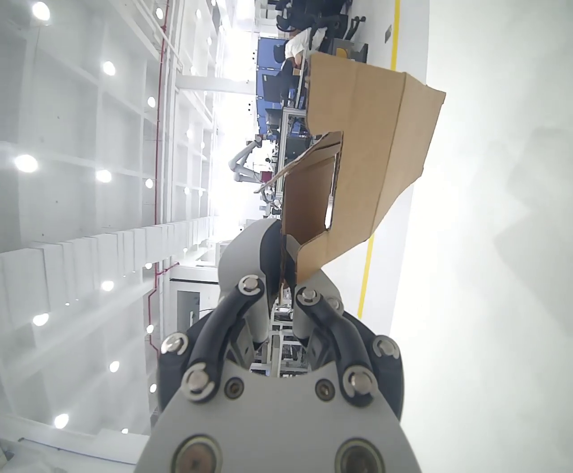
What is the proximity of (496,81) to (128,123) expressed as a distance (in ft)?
39.56

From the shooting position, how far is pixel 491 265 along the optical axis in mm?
259

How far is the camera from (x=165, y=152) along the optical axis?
10776 mm

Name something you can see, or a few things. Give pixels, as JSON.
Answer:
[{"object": "carton", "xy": [358, 147]}]

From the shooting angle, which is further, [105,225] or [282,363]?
[105,225]

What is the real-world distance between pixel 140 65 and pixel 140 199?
19.399 ft

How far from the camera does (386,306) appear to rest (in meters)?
1.67

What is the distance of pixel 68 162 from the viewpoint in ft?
21.84

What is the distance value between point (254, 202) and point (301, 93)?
8.96 meters

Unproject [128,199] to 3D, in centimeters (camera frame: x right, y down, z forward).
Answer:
(-699.1, -182.5, 963.8)

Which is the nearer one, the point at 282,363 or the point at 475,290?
the point at 475,290

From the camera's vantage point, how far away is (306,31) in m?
2.55

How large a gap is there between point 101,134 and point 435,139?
35.809ft

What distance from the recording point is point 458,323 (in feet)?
0.99

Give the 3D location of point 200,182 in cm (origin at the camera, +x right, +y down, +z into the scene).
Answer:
(-482.6, -349.7, 1294.2)

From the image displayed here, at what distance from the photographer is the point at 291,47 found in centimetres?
260.6

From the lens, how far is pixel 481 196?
0.28m

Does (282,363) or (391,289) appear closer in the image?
(391,289)
